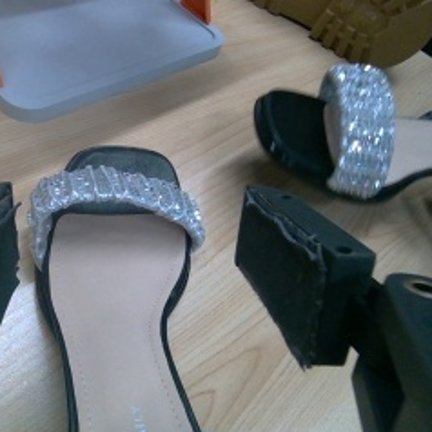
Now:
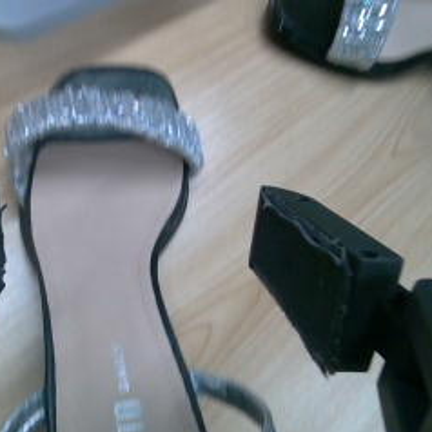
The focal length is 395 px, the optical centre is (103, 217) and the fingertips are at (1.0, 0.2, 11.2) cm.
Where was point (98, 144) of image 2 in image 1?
[110, 216]
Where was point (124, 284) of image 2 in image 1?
[137, 345]
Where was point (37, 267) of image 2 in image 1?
[54, 325]
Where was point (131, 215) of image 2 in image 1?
[141, 281]
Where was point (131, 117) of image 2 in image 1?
[144, 192]
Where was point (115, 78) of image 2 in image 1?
[126, 157]
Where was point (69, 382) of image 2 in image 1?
out of view
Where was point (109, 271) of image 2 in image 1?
[123, 332]
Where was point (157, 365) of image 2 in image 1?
[170, 420]
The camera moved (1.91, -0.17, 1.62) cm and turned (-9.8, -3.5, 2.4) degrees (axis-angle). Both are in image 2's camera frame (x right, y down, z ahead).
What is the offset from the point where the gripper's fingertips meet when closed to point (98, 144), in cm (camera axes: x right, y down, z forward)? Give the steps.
Match in image 1: (110, 216)
Lens distortion: small
Corrected for the turn = (110, 216) rotated by (9.8, 3.5, -2.4) degrees = (133, 147)
Disparity in x = 133 - 98 = 35 px
Pixels from centre = 133 - 103 = 30 px
Depth = (focal length × move right - pixels from centre × move ahead) / disparity = (395 × 1.91 - 30 × 1.62) / 35 = (754.45 - 48.6) / 35 = 705.85 / 35 = 20.2 cm
Right of the camera = (x - centre x) × depth / focal length = (98 - 103) × 20.2 / 395 = -0.3 cm
Down from the camera = (y - centre y) × depth / focal length = (144 - 217) × 20.2 / 395 = -3.7 cm
Offset = (right, down, depth) - fingertips = (-0.3, -3.7, 20.2) - (1.0, 0.2, 11.2) = (-1.3, -3.9, 9.0) cm
Would closing now pinch that exact spot? no
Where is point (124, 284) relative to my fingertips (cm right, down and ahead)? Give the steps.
Match in image 1: (137, 345)
Lens distortion: small
Corrected for the turn = (137, 345) rotated by (9.8, 3.5, -2.4) degrees = (164, 272)
Disparity in x = 164 - 124 = 40 px
Pixels from centre = 164 - 103 = 61 px
Depth = (focal length × move right - pixels from centre × move ahead) / disparity = (395 × 1.91 - 61 × 1.62) / 40 = (754.45 - 98.82) / 40 = 655.63 / 40 = 16.4 cm
Right of the camera = (x - centre x) × depth / focal length = (124 - 103) × 16.4 / 395 = 0.9 cm
Down from the camera = (y - centre y) × depth / focal length = (284 - 217) × 16.4 / 395 = 2.8 cm
Offset = (right, down, depth) - fingertips = (0.9, 2.8, 16.4) - (1.0, 0.2, 11.2) = (-0.1, 2.6, 5.2) cm
Would closing now pinch that exact spot? no
